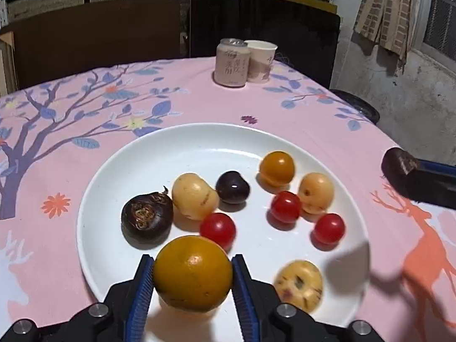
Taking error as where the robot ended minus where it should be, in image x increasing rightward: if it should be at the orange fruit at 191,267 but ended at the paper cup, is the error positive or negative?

positive

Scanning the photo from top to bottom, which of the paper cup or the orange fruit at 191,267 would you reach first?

the paper cup

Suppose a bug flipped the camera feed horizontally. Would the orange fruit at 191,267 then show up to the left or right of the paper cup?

right

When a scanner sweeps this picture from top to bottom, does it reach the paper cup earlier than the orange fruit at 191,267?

yes

